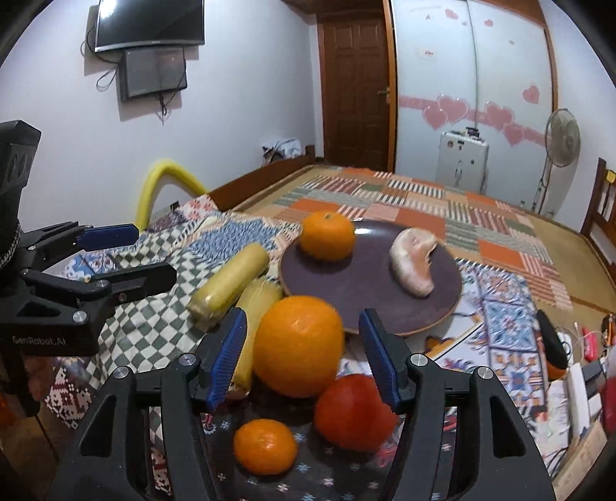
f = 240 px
* **straight-line distance the point at <221, 259> to the red tomato-like fruit at pixel <356, 412>:** 26 centimetres.
* **straight-line distance the little mandarin at pixel <265, 446> to the peeled citrus segment at pixel <413, 267>:** 20 centimetres.
* **straight-line distance the point at <377, 284> to the point at <136, 291>:** 21 centimetres.
* **straight-line distance the point at <205, 169> to the dark plate at pixel <369, 293>:** 152 centimetres.
* **straight-line distance the point at <313, 452> to the point at <441, 337>:** 15 centimetres.
* **the little mandarin at pixel <265, 446>/the peeled citrus segment at pixel <413, 267> farther from lens:** The peeled citrus segment.
* **the red tomato-like fruit at pixel <356, 412> distance from lens:** 10 centimetres.
